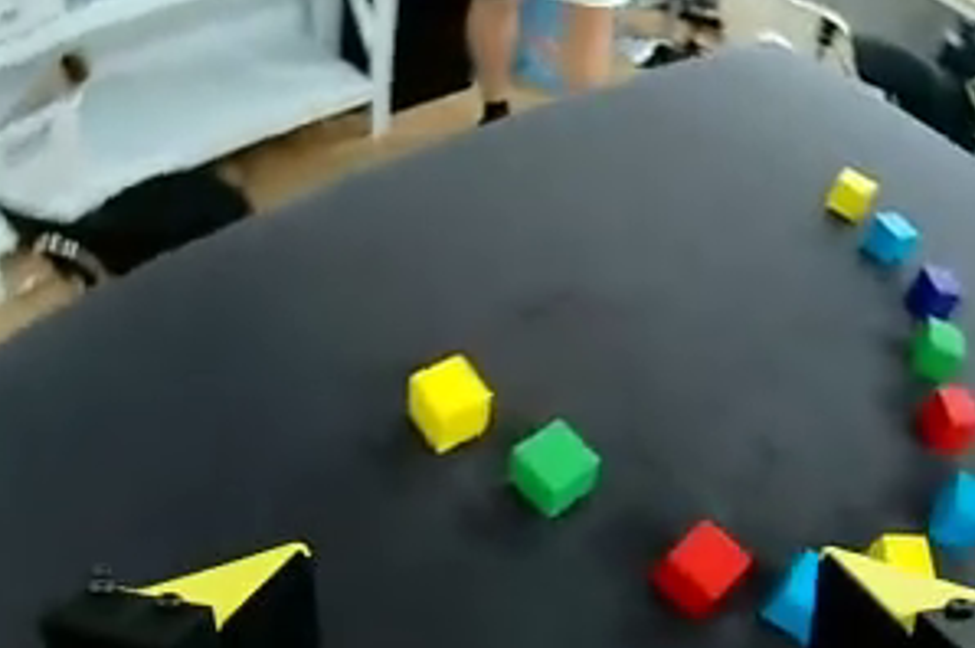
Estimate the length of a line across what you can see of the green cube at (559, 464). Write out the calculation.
Physical size ~ 3.8 cm
Opposite edges: (521, 493), (584, 446)
Apparent size = sqrt((584 - 521)**2 + (493 - 446)**2) = 79 px
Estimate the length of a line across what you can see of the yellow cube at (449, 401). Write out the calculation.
Physical size ~ 4.0 cm
Opposite edges: (435, 368), (467, 440)
Apparent size = sqrt((467 - 435)**2 + (440 - 368)**2) = 79 px
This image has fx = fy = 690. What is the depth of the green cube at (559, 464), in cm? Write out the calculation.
Distance = focal length * physical size / apparent size = 690 * 3.8 / 79 = 33.2 cm
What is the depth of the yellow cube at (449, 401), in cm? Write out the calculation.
Distance = focal length * physical size / apparent size = 690 * 4.0 / 79 = 34.9 cm
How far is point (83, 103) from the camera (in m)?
1.48
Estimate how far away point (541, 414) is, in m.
0.38
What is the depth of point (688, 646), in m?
0.29
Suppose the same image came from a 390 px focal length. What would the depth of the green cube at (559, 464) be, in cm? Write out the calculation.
Distance = focal length * physical size / apparent size = 390 * 3.8 / 79 = 18.8 cm
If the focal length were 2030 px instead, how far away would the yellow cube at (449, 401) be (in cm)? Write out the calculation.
Distance = focal length * physical size / apparent size = 2030 * 4.0 / 79 = 102.8 cm
